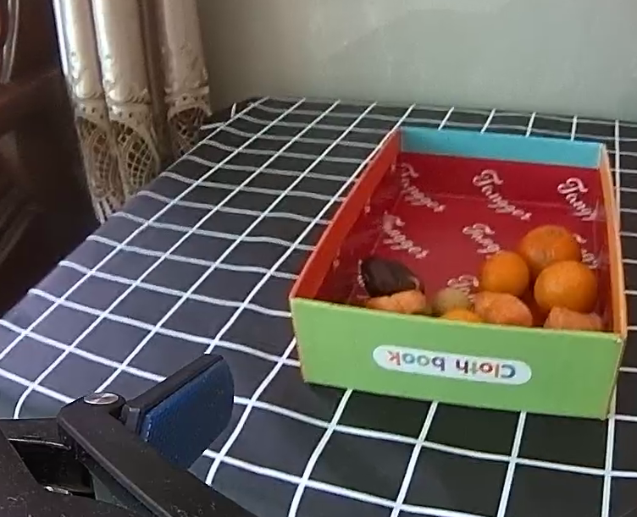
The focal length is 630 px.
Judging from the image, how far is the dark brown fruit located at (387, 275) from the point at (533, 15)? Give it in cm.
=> approx 41.8 cm
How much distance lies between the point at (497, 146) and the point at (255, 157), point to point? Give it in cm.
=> Close to 24.4 cm.
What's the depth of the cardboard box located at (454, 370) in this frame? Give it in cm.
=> It's 29.7 cm away.
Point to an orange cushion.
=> I can't see the orange cushion here.
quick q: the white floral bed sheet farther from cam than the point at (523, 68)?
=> I can't spot any white floral bed sheet.
